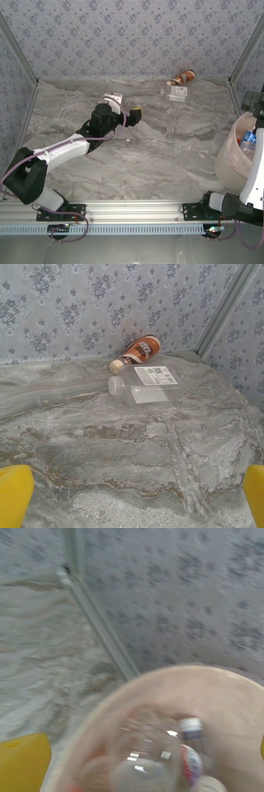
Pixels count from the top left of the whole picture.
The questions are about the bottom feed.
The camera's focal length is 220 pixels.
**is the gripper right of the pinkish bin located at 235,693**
no

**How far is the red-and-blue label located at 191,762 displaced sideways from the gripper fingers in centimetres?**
right 5.2 centimeters

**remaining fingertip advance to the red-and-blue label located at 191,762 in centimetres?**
13.8 centimeters

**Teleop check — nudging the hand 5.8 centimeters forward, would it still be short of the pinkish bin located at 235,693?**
yes

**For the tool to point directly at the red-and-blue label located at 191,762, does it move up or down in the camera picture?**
down

